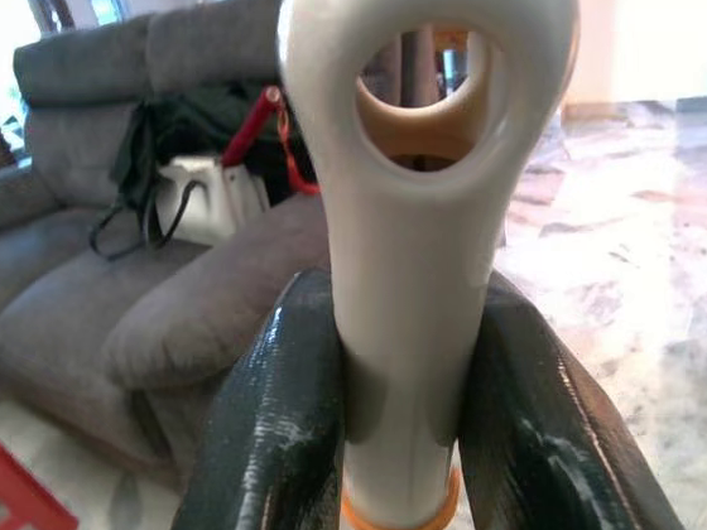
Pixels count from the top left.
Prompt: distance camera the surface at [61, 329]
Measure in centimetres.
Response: 90.2

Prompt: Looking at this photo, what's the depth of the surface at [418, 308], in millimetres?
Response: 63

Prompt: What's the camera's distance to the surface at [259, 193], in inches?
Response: 40.1

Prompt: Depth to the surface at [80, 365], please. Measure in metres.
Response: 0.847

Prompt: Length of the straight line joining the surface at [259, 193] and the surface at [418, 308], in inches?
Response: 38.8

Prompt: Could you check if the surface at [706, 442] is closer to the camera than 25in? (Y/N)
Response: N

